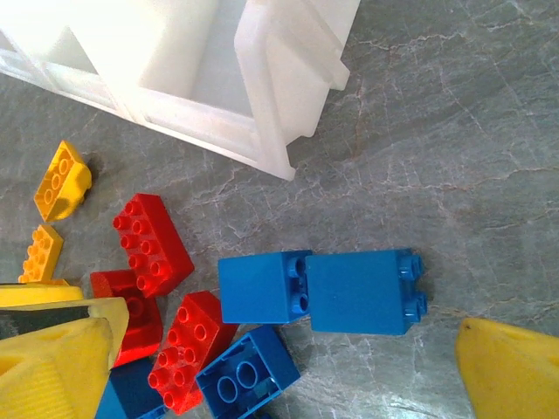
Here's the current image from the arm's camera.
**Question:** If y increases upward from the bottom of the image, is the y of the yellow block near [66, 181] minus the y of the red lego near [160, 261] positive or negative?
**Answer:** Positive.

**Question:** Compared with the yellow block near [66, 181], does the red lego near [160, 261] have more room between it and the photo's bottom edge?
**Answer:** No.

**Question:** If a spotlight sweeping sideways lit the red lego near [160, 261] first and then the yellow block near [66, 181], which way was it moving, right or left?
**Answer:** Left.

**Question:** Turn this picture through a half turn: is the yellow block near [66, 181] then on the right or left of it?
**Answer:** Right.

